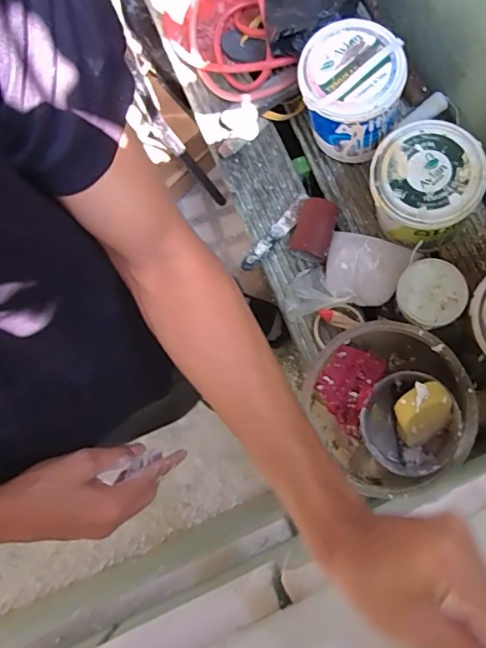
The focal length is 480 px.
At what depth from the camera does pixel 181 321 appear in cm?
36.6

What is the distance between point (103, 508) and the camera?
0.470m

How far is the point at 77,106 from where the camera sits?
0.245 m

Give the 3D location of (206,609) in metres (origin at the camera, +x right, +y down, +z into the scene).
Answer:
(-0.032, 0.338, 0.653)

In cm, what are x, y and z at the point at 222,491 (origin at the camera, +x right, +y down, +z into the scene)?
(-3.3, 44.9, 144.6)

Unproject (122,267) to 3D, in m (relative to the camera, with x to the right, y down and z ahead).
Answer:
(-0.084, -0.047, 0.375)

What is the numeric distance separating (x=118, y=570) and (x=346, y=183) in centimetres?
118.3

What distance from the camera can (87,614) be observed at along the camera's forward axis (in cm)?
94.6

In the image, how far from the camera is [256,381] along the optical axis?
358mm

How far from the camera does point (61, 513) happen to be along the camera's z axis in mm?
462

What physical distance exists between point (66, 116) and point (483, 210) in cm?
81.7

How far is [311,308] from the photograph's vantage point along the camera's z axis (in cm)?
87.3

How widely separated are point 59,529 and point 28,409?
0.348ft

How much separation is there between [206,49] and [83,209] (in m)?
0.863

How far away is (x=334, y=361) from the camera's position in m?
0.786

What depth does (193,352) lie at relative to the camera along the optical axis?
0.370 meters
